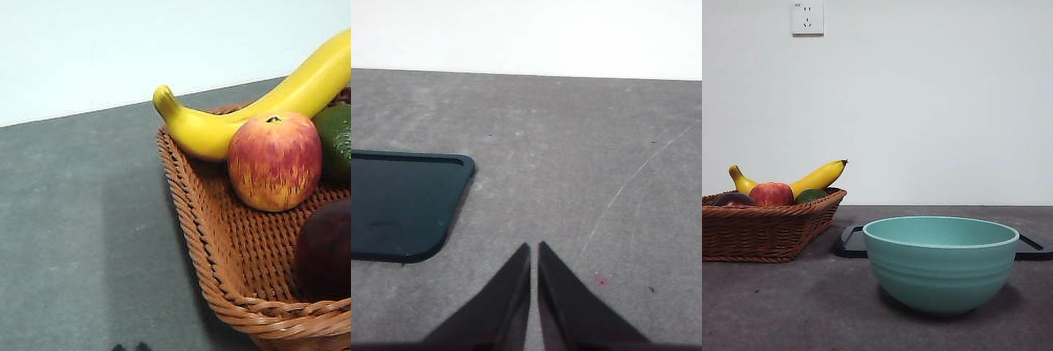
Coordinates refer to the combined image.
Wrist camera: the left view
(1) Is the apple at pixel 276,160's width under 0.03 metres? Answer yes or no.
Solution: No
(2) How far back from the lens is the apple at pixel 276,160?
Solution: 34.0 centimetres from the camera.
